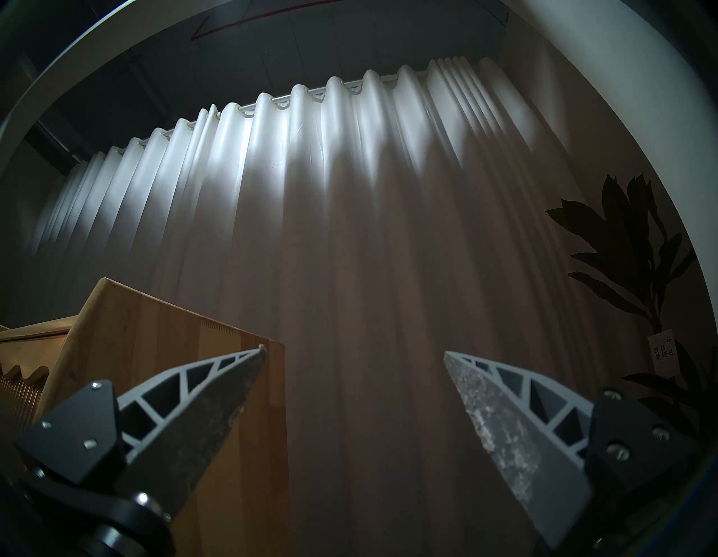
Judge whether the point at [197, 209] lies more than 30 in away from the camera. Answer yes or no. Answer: Yes
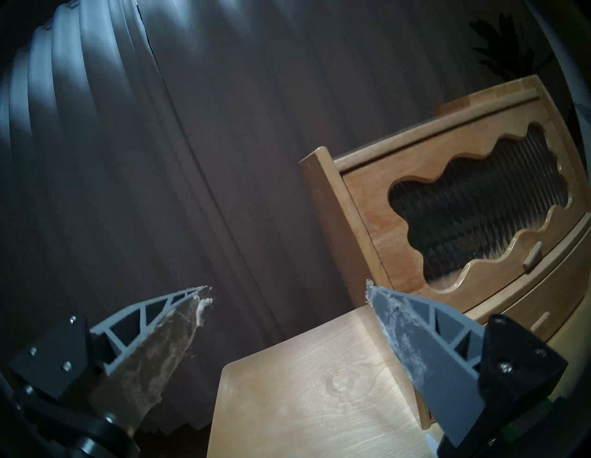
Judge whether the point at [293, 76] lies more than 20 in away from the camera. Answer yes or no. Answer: Yes
